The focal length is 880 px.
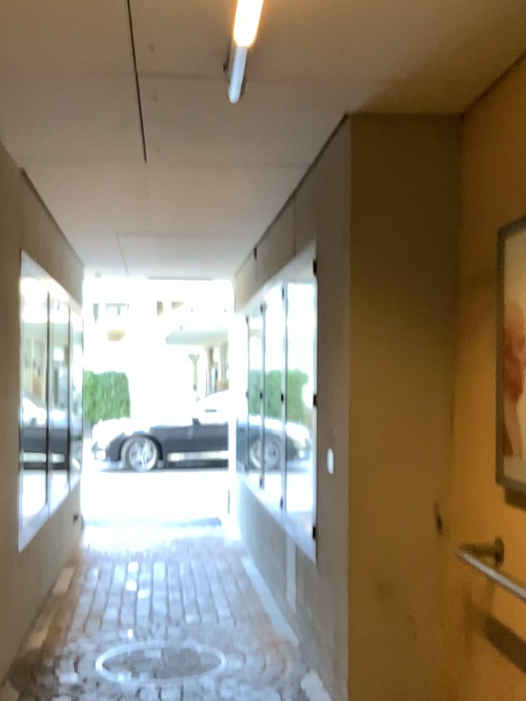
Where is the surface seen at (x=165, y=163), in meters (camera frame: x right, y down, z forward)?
(-0.48, -0.93, 4.41)

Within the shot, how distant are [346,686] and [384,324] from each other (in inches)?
61.6

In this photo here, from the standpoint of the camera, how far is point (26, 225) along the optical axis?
192 inches

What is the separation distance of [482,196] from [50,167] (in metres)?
2.24

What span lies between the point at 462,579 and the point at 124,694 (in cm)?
167

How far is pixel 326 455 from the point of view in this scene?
422 cm

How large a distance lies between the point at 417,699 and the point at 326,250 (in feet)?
6.71

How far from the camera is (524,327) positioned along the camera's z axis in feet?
9.53

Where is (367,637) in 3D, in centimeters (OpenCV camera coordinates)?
(45, 122, 373)

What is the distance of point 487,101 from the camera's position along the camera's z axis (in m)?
3.50

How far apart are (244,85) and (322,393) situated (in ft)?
5.16

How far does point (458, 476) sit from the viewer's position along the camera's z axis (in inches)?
143

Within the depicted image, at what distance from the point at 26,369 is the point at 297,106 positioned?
2.21 m

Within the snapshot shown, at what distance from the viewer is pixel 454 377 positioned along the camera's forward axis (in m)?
3.72

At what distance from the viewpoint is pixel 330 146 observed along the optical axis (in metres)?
4.03

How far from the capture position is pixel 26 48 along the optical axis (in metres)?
2.98

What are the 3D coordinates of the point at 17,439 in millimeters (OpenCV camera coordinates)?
(-1284, 465, 4596)

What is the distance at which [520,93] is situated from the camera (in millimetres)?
3134
